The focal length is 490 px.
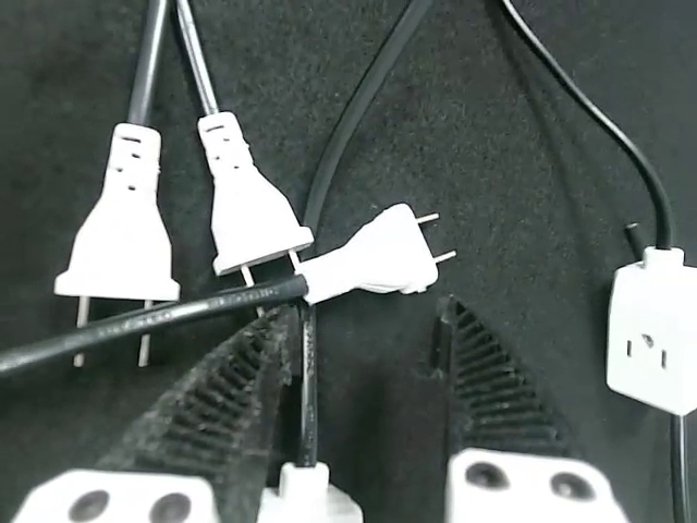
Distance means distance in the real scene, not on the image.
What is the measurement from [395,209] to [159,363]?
7.4cm

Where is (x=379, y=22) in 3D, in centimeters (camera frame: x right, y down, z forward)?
(1.1, -7.1, 15.1)

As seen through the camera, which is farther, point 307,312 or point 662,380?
point 662,380

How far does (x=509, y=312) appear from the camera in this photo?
16.8 centimetres

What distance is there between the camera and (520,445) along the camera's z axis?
0.274 ft

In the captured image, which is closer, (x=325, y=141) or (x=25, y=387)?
(x=25, y=387)

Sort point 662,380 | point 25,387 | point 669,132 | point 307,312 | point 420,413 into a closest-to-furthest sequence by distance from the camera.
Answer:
point 25,387, point 307,312, point 420,413, point 662,380, point 669,132

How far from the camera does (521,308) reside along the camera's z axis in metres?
0.17

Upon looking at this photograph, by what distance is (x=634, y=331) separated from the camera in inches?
6.90

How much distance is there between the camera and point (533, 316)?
0.17 meters

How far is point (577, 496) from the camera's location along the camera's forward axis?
7.3 cm

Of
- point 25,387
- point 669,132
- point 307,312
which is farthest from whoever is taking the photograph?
point 669,132

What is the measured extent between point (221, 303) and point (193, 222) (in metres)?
0.02

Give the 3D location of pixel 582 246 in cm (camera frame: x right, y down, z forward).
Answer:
(9.0, -0.3, 18.6)

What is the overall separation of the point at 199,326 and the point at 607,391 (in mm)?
154

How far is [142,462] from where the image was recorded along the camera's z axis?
82 mm

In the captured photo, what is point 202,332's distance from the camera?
4.82 inches

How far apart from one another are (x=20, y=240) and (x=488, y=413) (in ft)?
0.34

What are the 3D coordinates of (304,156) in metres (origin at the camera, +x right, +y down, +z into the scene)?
(-0.011, -0.027, 0.138)

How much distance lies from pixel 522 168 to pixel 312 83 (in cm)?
8.2

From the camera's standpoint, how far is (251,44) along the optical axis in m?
0.13

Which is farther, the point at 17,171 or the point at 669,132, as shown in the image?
the point at 669,132

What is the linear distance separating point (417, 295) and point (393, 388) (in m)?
0.03
